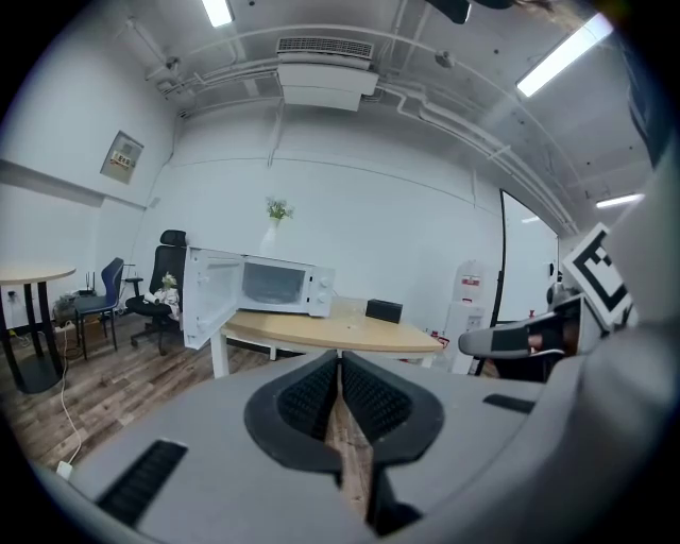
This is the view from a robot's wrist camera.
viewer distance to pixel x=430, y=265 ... 1692mm
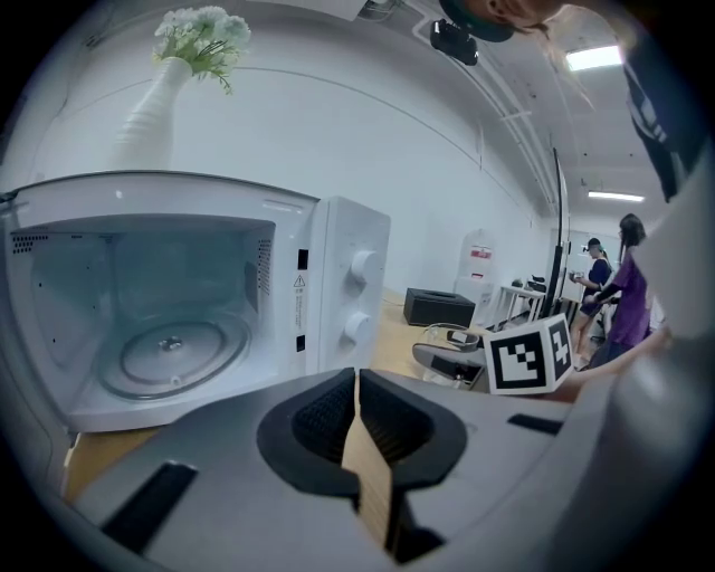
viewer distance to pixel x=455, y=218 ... 1431mm
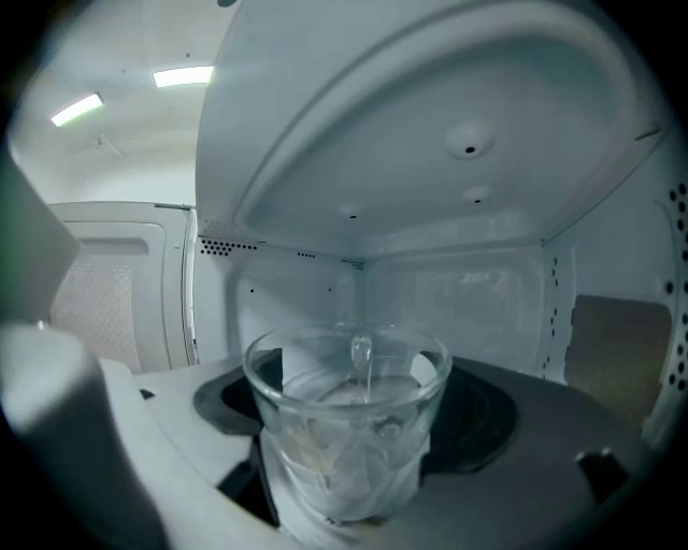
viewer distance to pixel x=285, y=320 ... 218mm
